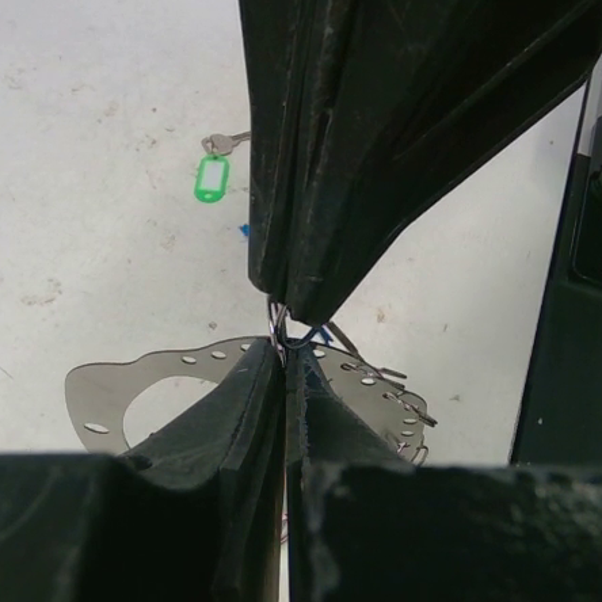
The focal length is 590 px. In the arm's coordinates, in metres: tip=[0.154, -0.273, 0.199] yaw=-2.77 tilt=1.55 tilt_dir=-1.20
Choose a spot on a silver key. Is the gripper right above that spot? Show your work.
Silver key: at (217, 144)
Where the gripper would land: (284, 353)
Error right in the image ≈ -0.053 m
Error up in the image ≈ 0.302 m
Image right, in the arm's axes = (cos(yaw), sin(yaw)) = (cos(-2.77), sin(-2.77)) = (-0.932, -0.363)
Image up, in the arm's axes = (-sin(yaw), cos(yaw)) = (0.363, -0.932)
Move = error right · image right + error up · image up = -0.053 · (-0.932, -0.363) + 0.302 · (0.363, -0.932) = (0.159, -0.262) m
Goal = tip + move = (0.154, -0.273) + (0.159, -0.262) = (0.313, -0.535) m
Length of the move = √(0.159² + (-0.262)²) = 0.306 m
Lined up (within 0.02 m)? 0.306 ≥ 0.02, so no
